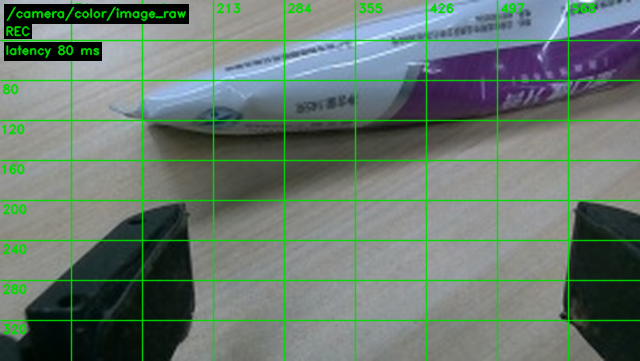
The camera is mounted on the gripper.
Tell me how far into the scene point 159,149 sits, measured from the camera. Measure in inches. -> 6.0 in
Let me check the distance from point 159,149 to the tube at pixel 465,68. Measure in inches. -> 3.6 in
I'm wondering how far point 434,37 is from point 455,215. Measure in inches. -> 2.0 in
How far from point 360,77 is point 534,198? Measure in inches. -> 2.4 in
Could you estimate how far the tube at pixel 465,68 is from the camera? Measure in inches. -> 5.6 in
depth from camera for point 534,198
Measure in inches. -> 5.5 in
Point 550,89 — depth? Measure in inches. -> 5.9 in
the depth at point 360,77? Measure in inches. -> 5.2 in
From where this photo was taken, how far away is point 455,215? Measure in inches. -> 5.4 in
